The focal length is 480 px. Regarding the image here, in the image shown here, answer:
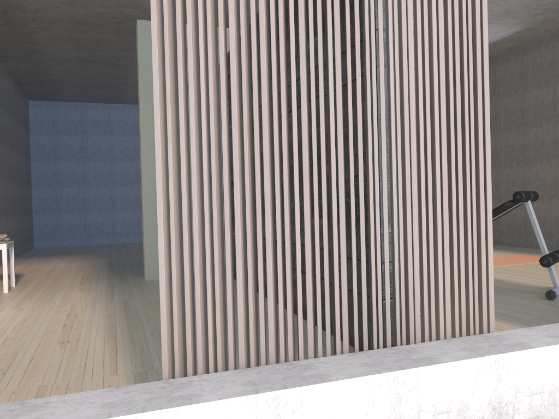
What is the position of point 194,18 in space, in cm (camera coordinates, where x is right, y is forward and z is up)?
(-23, 132, 52)

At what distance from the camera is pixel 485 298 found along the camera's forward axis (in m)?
1.62

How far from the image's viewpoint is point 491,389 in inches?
54.2

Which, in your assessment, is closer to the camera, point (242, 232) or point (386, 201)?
point (242, 232)

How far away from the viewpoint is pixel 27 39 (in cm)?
582

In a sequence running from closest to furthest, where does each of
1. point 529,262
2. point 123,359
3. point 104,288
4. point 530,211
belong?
1. point 123,359
2. point 530,211
3. point 104,288
4. point 529,262

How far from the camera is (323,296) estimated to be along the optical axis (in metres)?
2.66

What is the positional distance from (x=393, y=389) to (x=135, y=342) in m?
1.67

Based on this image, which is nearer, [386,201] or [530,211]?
[386,201]

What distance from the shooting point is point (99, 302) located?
3658 millimetres

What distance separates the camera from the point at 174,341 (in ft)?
4.23

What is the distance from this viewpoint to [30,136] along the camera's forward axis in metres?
9.07

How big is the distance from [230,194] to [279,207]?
145 mm

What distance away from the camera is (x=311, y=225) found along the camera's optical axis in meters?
1.45

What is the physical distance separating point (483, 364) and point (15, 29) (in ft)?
19.7

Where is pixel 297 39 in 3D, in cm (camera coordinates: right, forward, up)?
(11, 290, 102)

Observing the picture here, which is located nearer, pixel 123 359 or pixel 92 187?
pixel 123 359

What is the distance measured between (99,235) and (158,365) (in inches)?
310

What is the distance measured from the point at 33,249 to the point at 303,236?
757 centimetres

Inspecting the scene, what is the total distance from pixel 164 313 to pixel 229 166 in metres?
0.44

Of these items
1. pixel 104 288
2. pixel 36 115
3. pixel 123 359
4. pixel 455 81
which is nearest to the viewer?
pixel 455 81

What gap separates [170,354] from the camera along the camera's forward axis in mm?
1295

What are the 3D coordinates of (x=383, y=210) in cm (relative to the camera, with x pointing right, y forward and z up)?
(32, 150, 0)
